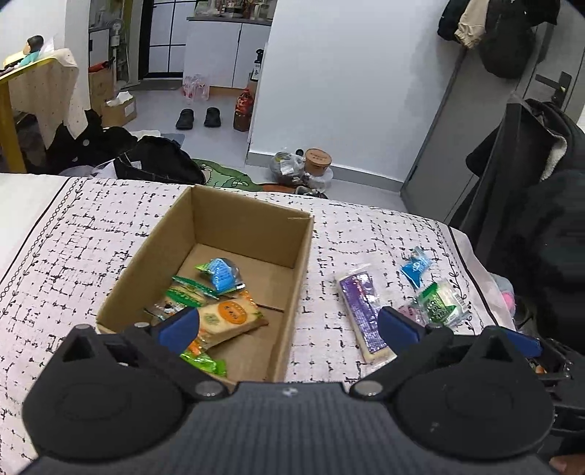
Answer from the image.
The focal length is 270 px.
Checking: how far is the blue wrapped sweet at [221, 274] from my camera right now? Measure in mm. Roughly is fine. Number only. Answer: 309
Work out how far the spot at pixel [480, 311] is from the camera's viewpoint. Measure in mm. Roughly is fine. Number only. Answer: 365
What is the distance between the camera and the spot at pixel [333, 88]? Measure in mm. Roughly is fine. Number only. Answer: 1145
